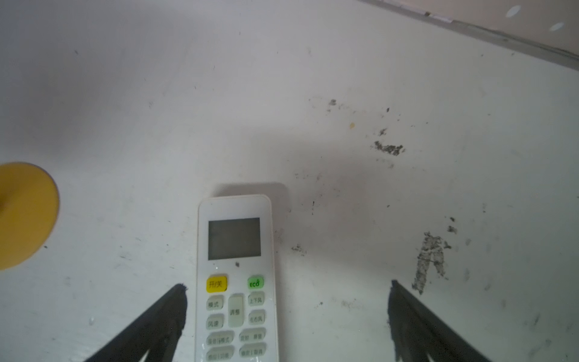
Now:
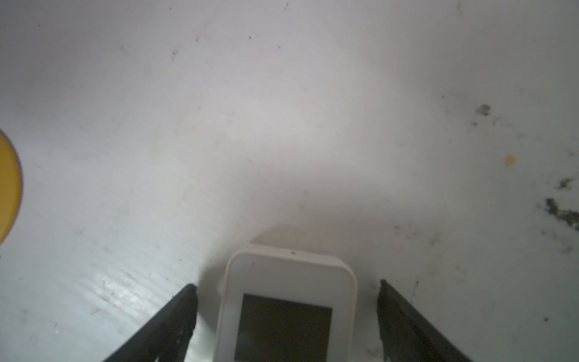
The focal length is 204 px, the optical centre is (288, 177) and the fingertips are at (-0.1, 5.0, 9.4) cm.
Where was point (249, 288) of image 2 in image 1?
[211, 217]
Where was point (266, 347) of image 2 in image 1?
[225, 249]
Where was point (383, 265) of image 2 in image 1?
[293, 198]
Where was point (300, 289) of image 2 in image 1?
[240, 211]
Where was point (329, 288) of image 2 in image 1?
[256, 207]
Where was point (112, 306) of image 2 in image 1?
[128, 260]
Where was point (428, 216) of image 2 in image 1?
[312, 164]
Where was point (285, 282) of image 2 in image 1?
[231, 209]
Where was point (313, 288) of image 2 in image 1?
[247, 209]
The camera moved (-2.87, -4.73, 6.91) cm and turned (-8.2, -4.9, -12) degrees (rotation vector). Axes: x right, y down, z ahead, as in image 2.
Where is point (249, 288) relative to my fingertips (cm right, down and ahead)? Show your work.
Same point in image 1: (211, 217)
Lens distortion: small
Corrected for the turn = (211, 217) rotated by (8.2, 4.9, 12) degrees = (228, 172)
Disparity in y = 172 - 288 = -116 px
Pixels from centre = 172 - 177 = -5 px
Depth = (focal length * move down - pixels from centre * move ahead) / disparity = (204 * (-4.73) - (-5) * 6.91) / (-116) = (-964.92 - (-34.55)) / (-116) = -930.37 / (-116) = 8.0 cm
Right of the camera ≈ -1.6 cm
Down from the camera ≈ 4.1 cm
From the fingertips = (right, down, depth) - fingertips = (-1.6, 4.1, 8.0) - (-0.1, 5.0, 9.4) = (-1.5, -0.9, -1.4) cm
If I closed now, would that point be between the fingertips? maybe
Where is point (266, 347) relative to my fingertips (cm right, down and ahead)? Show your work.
Same point in image 1: (225, 249)
Lens distortion: small
Corrected for the turn = (225, 249) rotated by (8.2, 4.9, 12) degrees = (236, 205)
Disparity in y = 205 - 347 = -142 px
Pixels from centre = 205 - 177 = 28 px
Depth = (focal length * move down - pixels from centre * move ahead) / disparity = (204 * (-4.73) - 28 * 6.91) / (-142) = (-964.92 - 193.48) / (-142) = -1158.4 / (-142) = 8.2 cm
Right of the camera ≈ -0.9 cm
Down from the camera ≈ 6.4 cm
From the fingertips = (right, down, depth) - fingertips = (-0.9, 6.4, 8.2) - (-0.1, 5.0, 9.4) = (-0.8, 1.4, -1.2) cm
If I closed now, would that point be between the fingertips? yes
